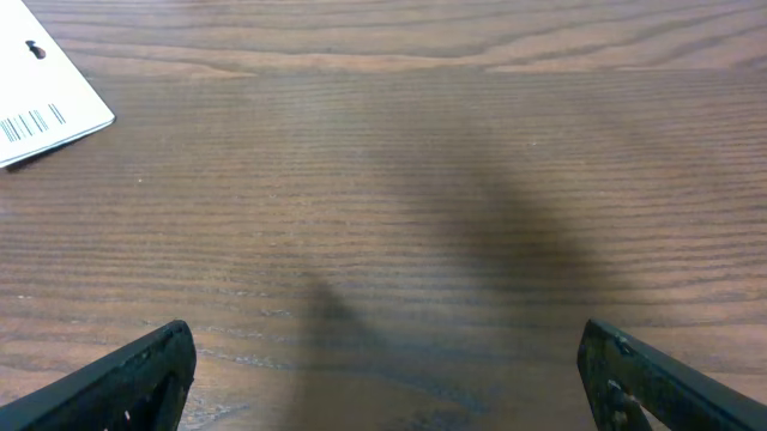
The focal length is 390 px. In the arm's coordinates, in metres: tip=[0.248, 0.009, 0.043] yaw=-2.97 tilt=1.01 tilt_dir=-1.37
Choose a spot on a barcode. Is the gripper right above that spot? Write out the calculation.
Barcode: at (32, 121)
Going straight down, the gripper lands at: (388, 394)
Error right in the image ≈ -0.198 m
Error up in the image ≈ 0.139 m
Image right, in the arm's axes = (cos(yaw), sin(yaw)) = (cos(-2.97), sin(-2.97)) = (-0.985, -0.171)
Image up, in the arm's axes = (-sin(yaw), cos(yaw)) = (0.171, -0.985)
Move = error right × image right + error up × image up = -0.198 × (-0.985, -0.171) + 0.139 × (0.171, -0.985) = (0.219, -0.103) m
Goal = tip + move = (0.248, 0.009) + (0.219, -0.103) = (0.467, -0.094) m
Length of the move = √(0.219² + (-0.103)²) = 0.242 m
Lined up (within 0.02 m)? 0.242 ≥ 0.02, so no
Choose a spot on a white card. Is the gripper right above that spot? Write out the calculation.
White card: at (54, 109)
Going straight down, the gripper lands at: (388, 394)
Error right in the image ≈ -0.191 m
Error up in the image ≈ 0.149 m
Image right, in the arm's axes = (cos(yaw), sin(yaw)) = (cos(-2.97), sin(-2.97)) = (-0.985, -0.171)
Image up, in the arm's axes = (-sin(yaw), cos(yaw)) = (0.171, -0.985)
Move = error right × image right + error up × image up = -0.191 × (-0.985, -0.171) + 0.149 × (0.171, -0.985) = (0.214, -0.114) m
Goal = tip + move = (0.248, 0.009) + (0.214, -0.114) = (0.462, -0.105) m
Length of the move = √(0.214² + (-0.114)²) = 0.242 m
Lined up (within 0.02 m)? 0.242 ≥ 0.02, so no
